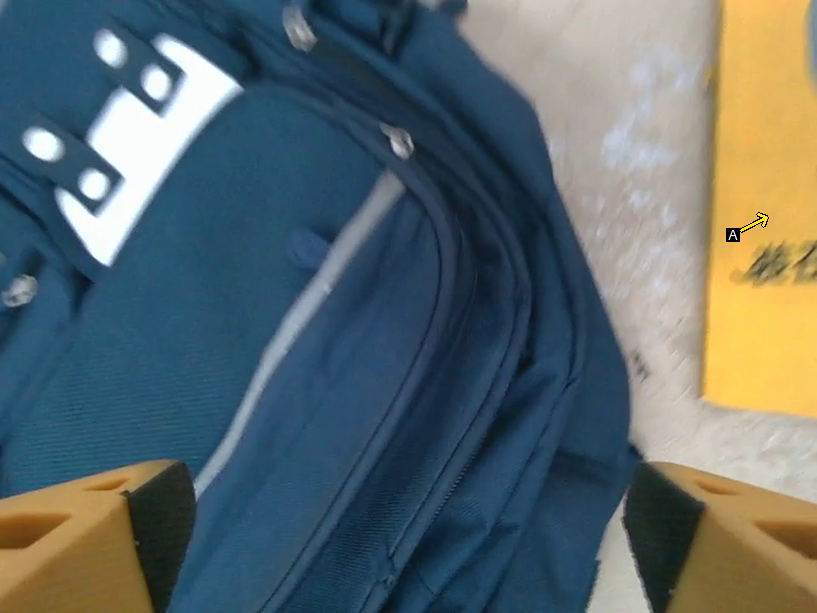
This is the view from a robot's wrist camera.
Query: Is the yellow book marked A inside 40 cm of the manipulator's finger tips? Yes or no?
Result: Yes
